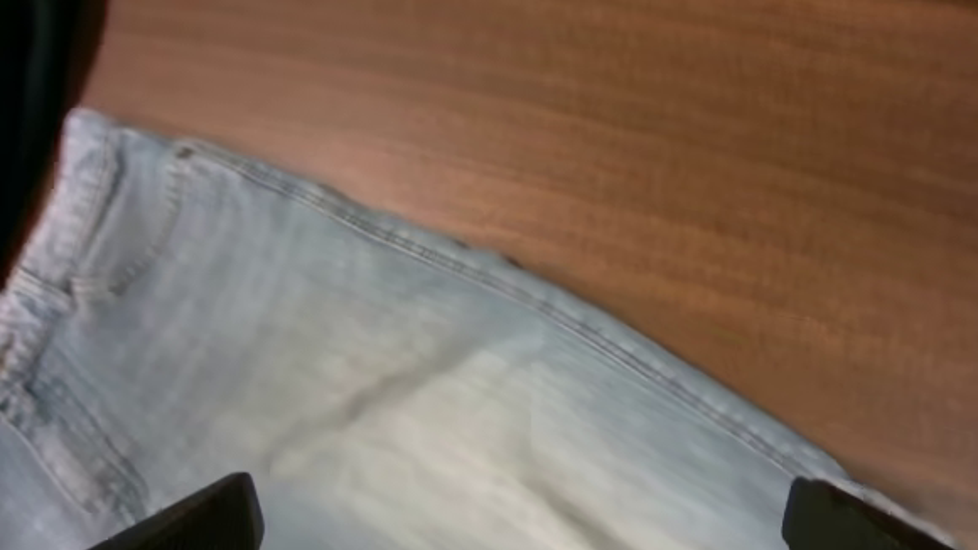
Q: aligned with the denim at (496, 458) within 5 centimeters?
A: no
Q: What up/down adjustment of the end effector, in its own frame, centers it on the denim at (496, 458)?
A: down: 11.7 centimeters
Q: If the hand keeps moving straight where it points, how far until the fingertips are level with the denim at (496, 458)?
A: 14.9 centimeters
